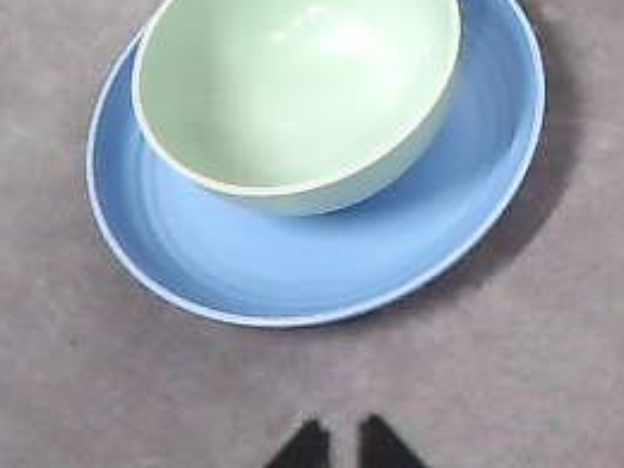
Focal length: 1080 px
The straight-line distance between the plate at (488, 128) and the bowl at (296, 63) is 9.3 cm.
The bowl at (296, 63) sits 47.7 cm from the camera.
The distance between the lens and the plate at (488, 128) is 44.3 cm.
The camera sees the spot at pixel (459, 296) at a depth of 41.8 cm.
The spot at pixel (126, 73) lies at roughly 49.3 cm from the camera.
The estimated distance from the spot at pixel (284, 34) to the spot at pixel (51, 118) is 12.5 cm.
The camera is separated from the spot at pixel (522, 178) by 41.7 cm.
